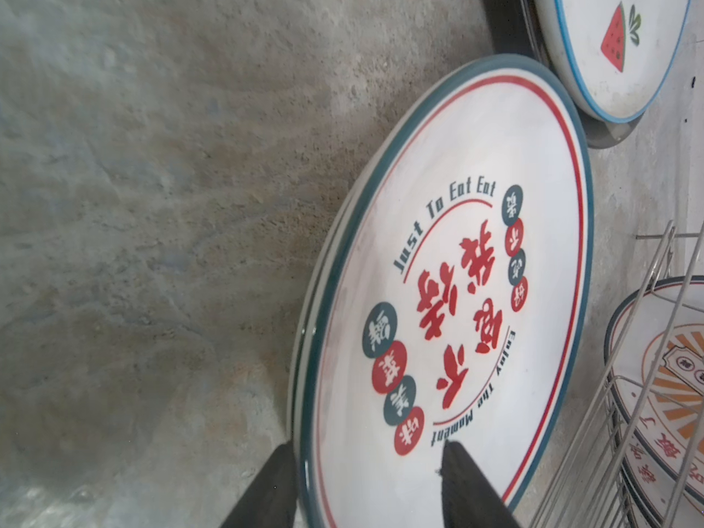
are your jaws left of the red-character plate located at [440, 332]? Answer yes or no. Yes
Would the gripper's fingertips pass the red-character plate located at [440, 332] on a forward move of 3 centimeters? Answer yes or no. No
